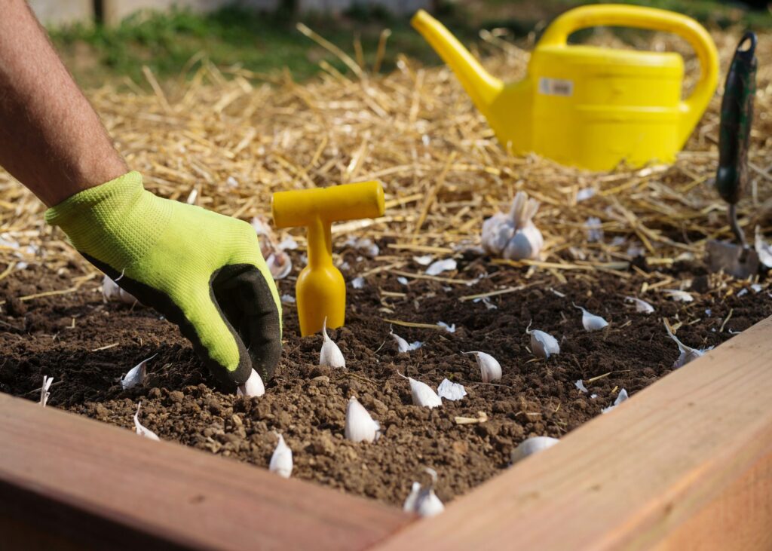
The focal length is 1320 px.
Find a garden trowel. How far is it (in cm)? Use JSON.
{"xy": [736, 160], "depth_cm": 115.0}
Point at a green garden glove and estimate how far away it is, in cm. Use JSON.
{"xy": [182, 269], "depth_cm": 92.6}
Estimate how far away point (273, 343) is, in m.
0.96
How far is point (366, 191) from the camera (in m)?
0.97
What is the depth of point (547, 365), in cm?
97.7
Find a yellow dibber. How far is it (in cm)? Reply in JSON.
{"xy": [320, 266], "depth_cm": 101.5}
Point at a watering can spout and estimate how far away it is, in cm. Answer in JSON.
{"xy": [459, 61], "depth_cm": 155.6}
